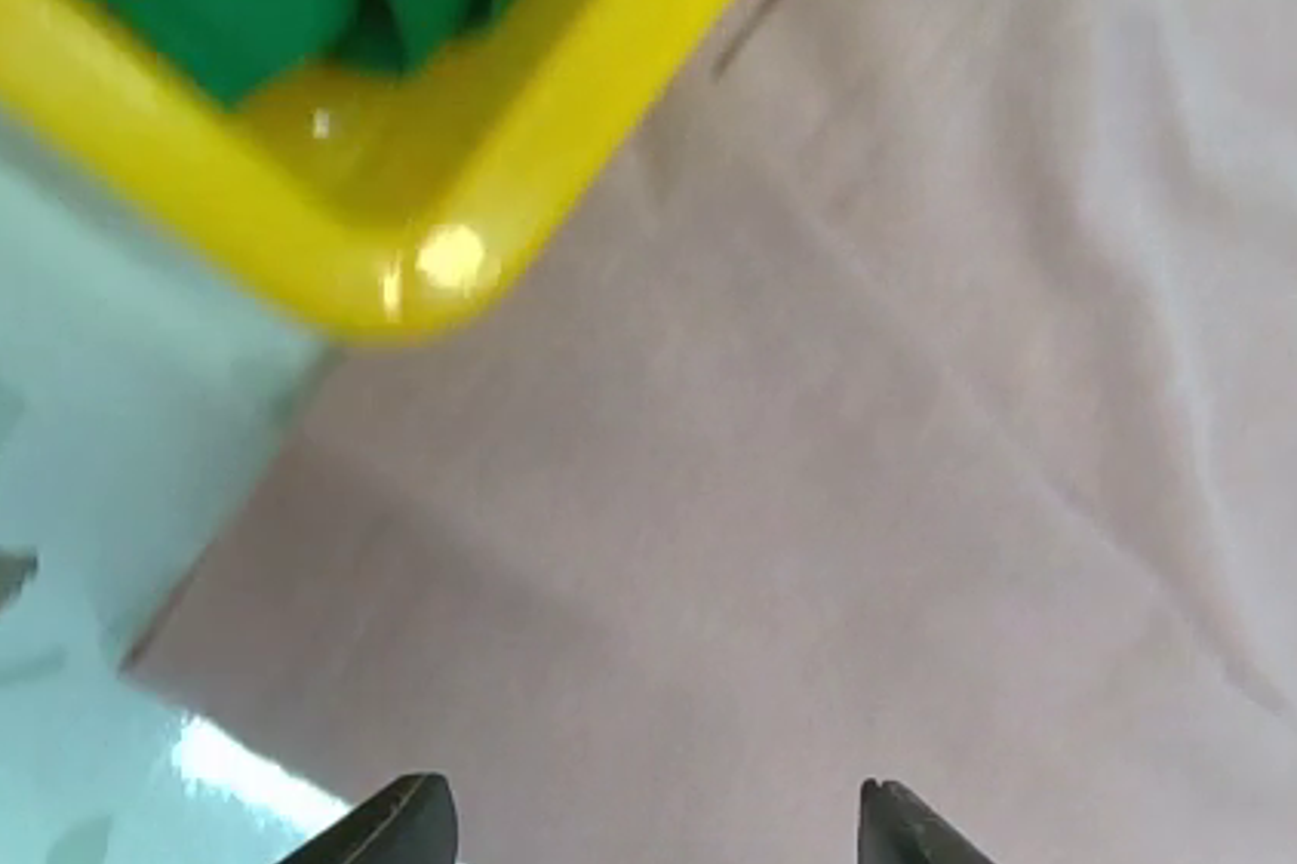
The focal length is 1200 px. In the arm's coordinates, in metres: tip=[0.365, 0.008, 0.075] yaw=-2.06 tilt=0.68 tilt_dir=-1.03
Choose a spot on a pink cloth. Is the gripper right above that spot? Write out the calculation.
Pink cloth: pixel (1089, 395)
Going straight down, the gripper lands at: (517, 651)
Error right in the picture ≈ 0.118 m
Error up in the picture ≈ 0.039 m
Picture right, in the arm's axes = (cos(yaw), sin(yaw)) = (cos(-2.06), sin(-2.06)) = (-0.470, -0.883)
Picture up, in the arm's axes = (-sin(yaw), cos(yaw)) = (0.883, -0.470)
Move = error right × picture right + error up × picture up = 0.118 × (-0.470, -0.883) + 0.039 × (0.883, -0.470) = (-0.021, -0.123) m
Goal = tip + move = (0.365, 0.008) + (-0.021, -0.123) = (0.344, -0.115) m
Length of the move = √((-0.021)² + (-0.123)²) = 0.125 m
Lined up (within 0.02 m)? 0.125 ≥ 0.02, so no
